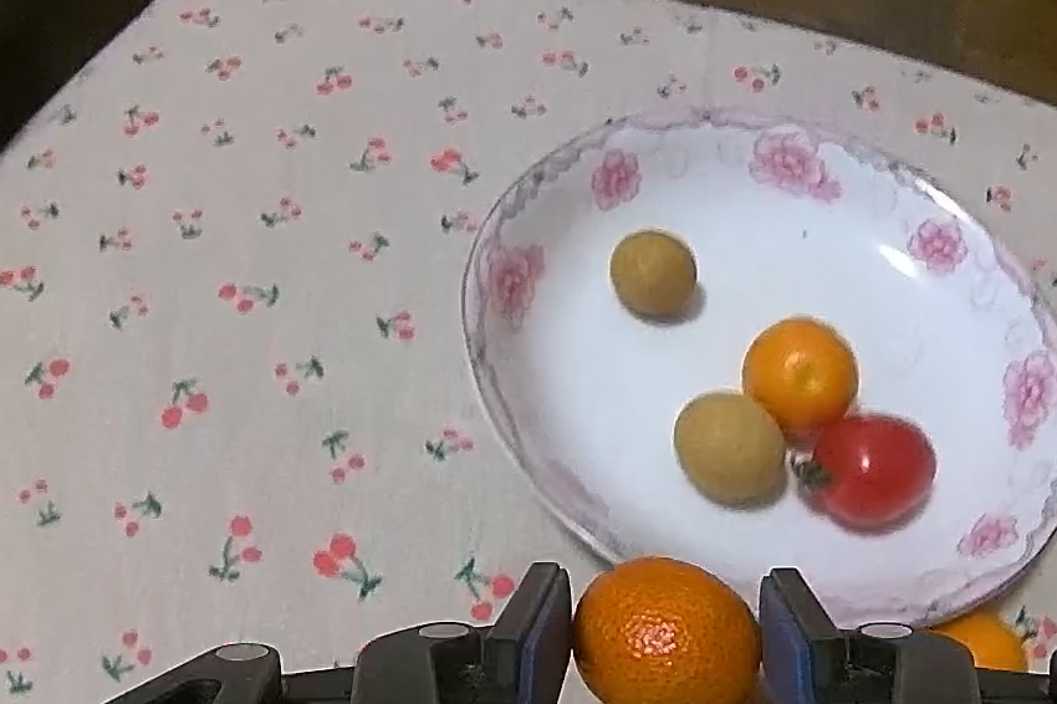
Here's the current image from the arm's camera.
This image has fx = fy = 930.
Operator: Going from the yellow fruit at column 725, row 437 to the tomato at column 871, row 470, what are the camera-frame left/right, up/down and forward/back distances?
Robot: 3.9 cm to the right, 0.9 cm down and 0.1 cm back.
Operator: The yellow fruit at column 725, row 437 is the destination. Which way should the cherry-print cloth at column 159, row 403 be pushed: left or right?
Robot: Right.
Operator: To reach the cherry-print cloth at column 159, row 403, does the orange at column 663, row 638 need to go left or right, judging by the image?
Robot: Left.
Operator: Judging by depth from the camera, is the yellow fruit at column 725, row 437 farther or closer than the orange at column 663, row 638?
Robot: Farther.
